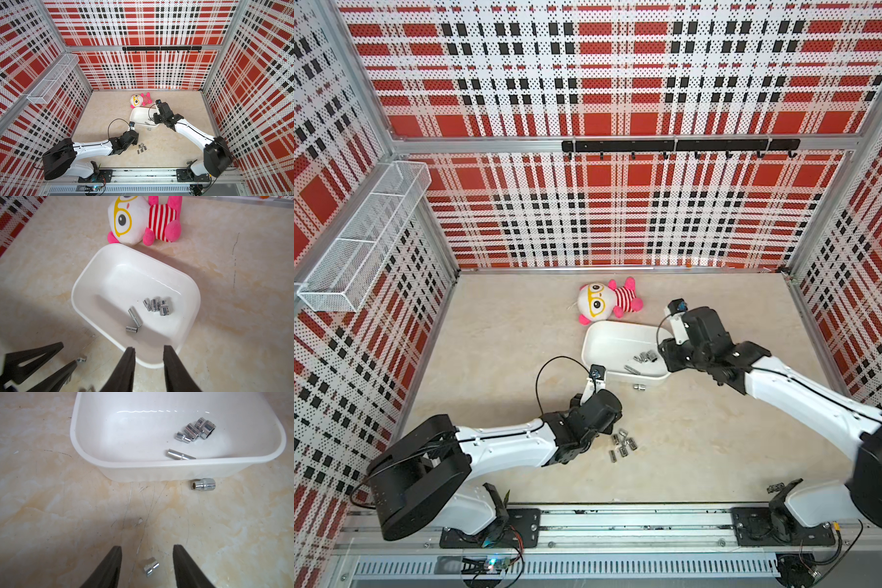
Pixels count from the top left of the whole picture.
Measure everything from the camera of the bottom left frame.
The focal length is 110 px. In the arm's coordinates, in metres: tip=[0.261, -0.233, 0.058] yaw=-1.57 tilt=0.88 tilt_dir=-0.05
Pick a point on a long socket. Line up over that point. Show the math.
Long socket: pixel (179, 455)
Spot straight below the gripper: (144, 547)
Gap right in the image ≈ 0.058 m
Gap up in the image ≈ 0.129 m
Image right, in the arm's axes = (cos(yaw), sin(yaw)) = (cos(-1.57), sin(-1.57)) = (0.001, -1.000)
Image up, in the arm's axes = (-sin(yaw), cos(yaw)) = (1.000, 0.001)
Move = gap right · image right + gap up · image up = 0.058 · (0.001, -1.000) + 0.129 · (1.000, 0.001) = (0.129, -0.058) m
New position = tip + move = (0.261, -0.233) + (0.129, -0.058) = (0.390, -0.291) m
Length of the move = √(0.129² + (-0.058)²) = 0.141 m
Lined up to begin with (within 0.02 m)? 0.141 ≥ 0.02, so no
